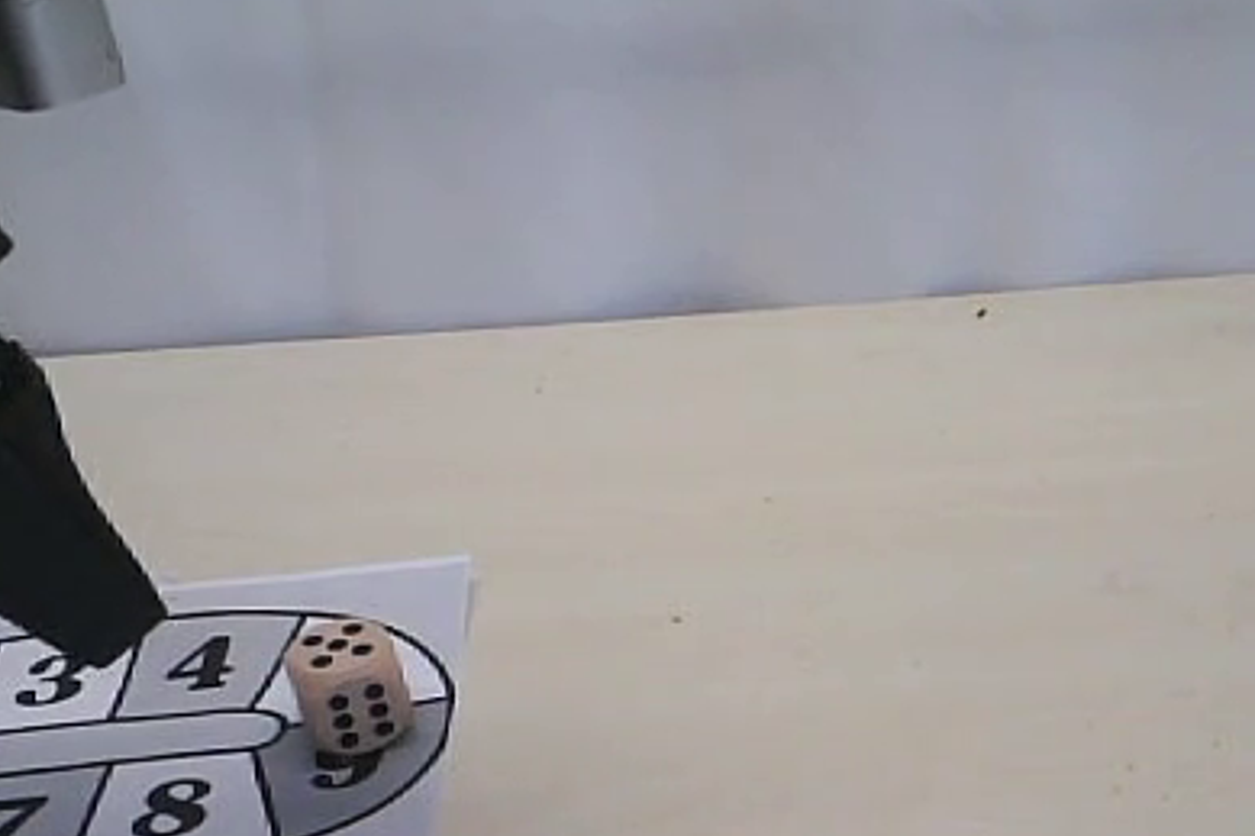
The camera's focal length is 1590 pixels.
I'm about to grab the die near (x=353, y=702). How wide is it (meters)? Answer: 0.029
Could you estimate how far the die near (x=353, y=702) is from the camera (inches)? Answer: 17.1
